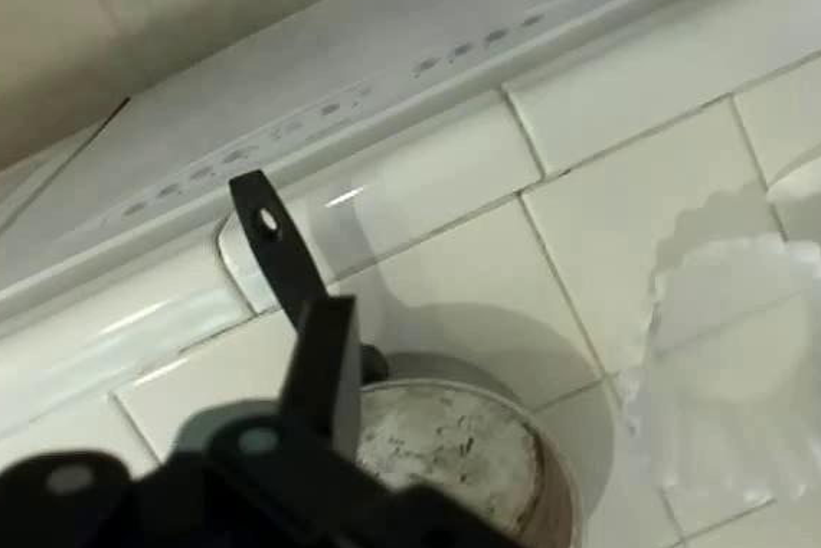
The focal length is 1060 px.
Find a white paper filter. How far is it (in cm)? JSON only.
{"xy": [754, 385], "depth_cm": 54.5}
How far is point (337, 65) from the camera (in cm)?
78.9
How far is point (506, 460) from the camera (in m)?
0.545
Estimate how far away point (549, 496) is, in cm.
54.0
